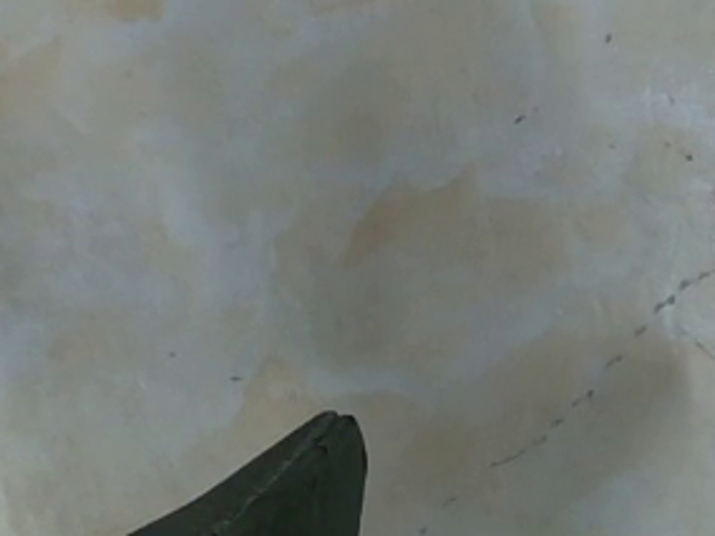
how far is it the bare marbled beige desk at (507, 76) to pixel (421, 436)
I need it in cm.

5.6 cm

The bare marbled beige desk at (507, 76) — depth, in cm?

16.3 cm

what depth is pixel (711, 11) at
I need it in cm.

16.2 cm

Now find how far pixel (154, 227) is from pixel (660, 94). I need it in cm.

7.7 cm

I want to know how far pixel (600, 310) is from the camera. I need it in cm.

16.7 cm

